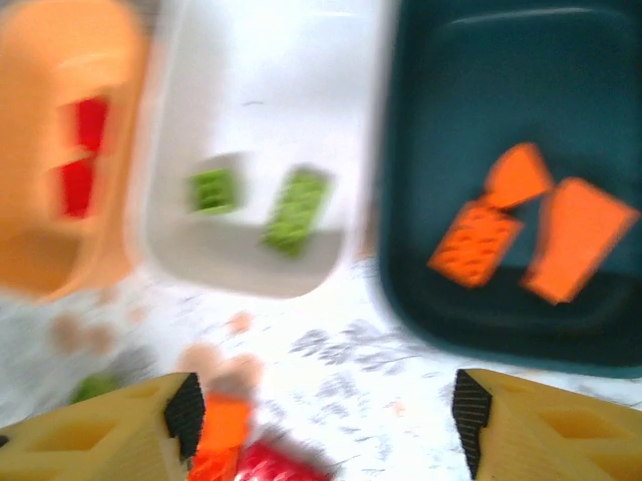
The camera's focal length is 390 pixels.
gripper left or right of the dark teal tray located at (494, 74)?
left
Which lateral side of the smaller lime green brick located at (215, 195), as seen in the photo, are the fingertips on?
right
To reach the smaller lime green brick located at (215, 195) in this image, which way should the dark teal tray located at (494, 74) go vertically?
down
